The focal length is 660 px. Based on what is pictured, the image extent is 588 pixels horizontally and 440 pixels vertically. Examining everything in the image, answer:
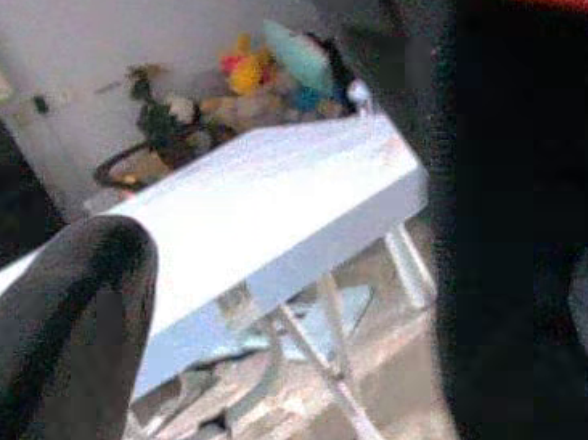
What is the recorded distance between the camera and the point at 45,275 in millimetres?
79

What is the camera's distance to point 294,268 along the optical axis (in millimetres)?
589

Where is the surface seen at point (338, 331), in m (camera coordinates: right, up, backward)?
(0.062, -0.153, -0.906)

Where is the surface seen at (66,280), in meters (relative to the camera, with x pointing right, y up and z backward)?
(-0.026, -0.007, -0.077)

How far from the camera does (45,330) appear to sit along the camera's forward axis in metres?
0.070

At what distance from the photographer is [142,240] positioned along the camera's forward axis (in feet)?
0.309

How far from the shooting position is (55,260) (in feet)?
0.272

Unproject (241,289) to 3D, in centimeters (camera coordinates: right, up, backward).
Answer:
(-4.4, -5.9, -56.6)

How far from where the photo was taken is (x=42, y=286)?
0.250 feet

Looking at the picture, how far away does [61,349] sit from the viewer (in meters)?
0.069

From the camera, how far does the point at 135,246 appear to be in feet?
0.300

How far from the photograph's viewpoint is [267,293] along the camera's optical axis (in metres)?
0.576
